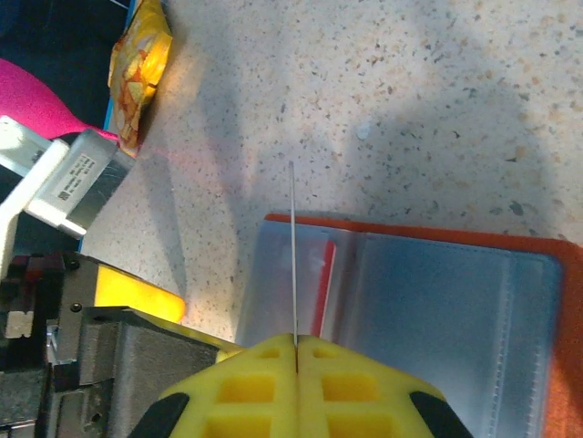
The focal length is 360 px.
The estimated depth of the surface at [449, 267] from the camera is four inches.
From the lens, the surface at [437, 377] is about four inches away.
Comparing how far the surface at [205, 80] and the surface at [328, 349] are from the camera, the farther is the surface at [205, 80].
The scene depth at the surface at [89, 287] is eight inches.
Along the camera's viewing axis, the surface at [260, 100] is nine inches out.
The surface at [9, 338] appears at a camera distance of five inches.
The vector from the surface at [449, 267] to the surface at [205, 80] has a length of ten inches.
Measured in 3D, the distance from the surface at [9, 338] to the surface at [437, 377] is six inches.
